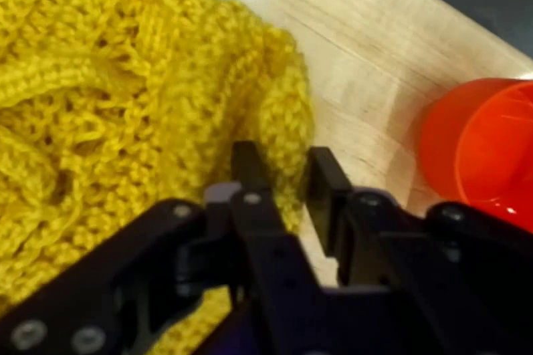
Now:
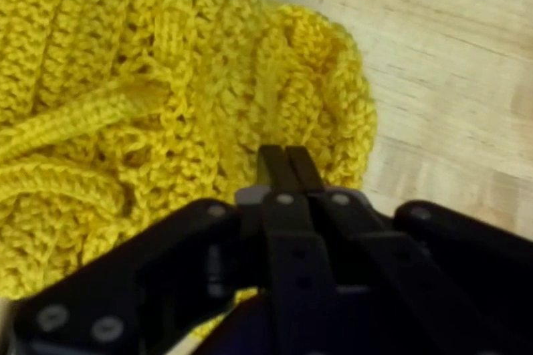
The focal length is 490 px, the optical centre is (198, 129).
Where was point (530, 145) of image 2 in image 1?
[353, 142]
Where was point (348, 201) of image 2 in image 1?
on the gripper
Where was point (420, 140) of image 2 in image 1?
hidden
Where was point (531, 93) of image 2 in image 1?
[361, 92]
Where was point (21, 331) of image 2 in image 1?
on the gripper
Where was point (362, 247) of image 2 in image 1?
on the gripper
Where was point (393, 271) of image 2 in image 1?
on the gripper
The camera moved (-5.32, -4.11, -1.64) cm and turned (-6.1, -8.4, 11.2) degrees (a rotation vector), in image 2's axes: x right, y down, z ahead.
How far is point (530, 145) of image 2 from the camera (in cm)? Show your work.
Match in image 1: (353, 142)
Lens distortion: small
With the camera's turn undone = (353, 142) rotated by (6.1, 8.4, -11.2) degrees = (432, 49)
Shift in x = 432 - 530 = -98 px
Pixels from centre = 432 - 198 = 234 px
Depth = (focal length * move right - pixels from centre * move ahead) / shift = (490 * (-5.32) - 234 * (-1.64)) / (-98) = (-2606.8 - (-383.76)) / (-98) = -2223.04 / (-98) = 22.7 cm
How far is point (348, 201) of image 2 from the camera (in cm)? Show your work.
Match in image 1: it moves with the camera, so can't triangulate
Depth by eye ≈ 12.7 cm
